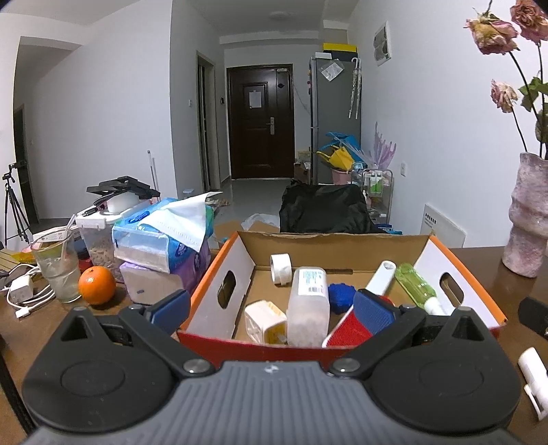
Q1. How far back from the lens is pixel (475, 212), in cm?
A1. 84.0 centimetres

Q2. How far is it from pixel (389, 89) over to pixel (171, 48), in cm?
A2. 219.1 centimetres

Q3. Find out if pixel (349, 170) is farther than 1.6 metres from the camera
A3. Yep

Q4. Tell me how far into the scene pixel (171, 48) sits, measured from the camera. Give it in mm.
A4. 2063 millimetres

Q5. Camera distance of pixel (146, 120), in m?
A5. 2.307 metres

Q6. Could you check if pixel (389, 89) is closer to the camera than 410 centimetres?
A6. Yep

